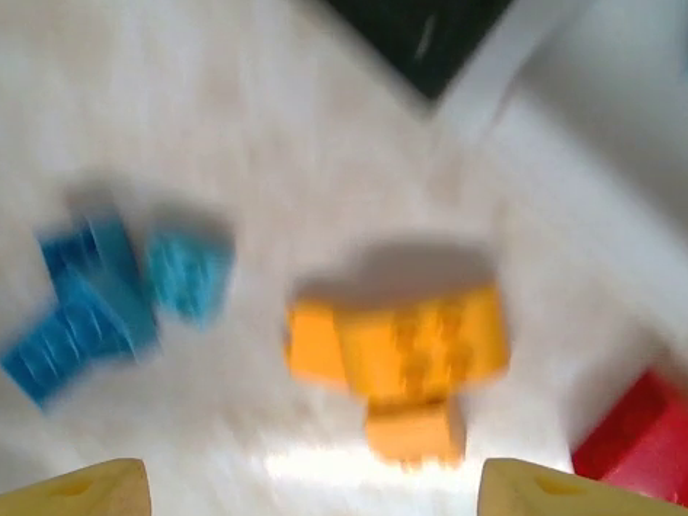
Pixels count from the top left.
distance camera the surface at (445,132)
Use cm.
Answer: 21.5
What depth would a depth sensor at the camera report for the surface at (98,208) in cm?
Answer: 25.9
what is distance of the surface at (602,289) to the camera
Use cm.
Answer: 21.3
Please compare the surface at (232,12) and the surface at (677,38) and say which is nearer to the camera.
Answer: surface at (677,38)
What's the depth to the surface at (233,208) in cm?
Answer: 24.2
Measure the surface at (233,208) to the surface at (677,38), straight line. Use cm.
Answer: 16.9
Range to the surface at (472,484) in cm?
Answer: 24.2
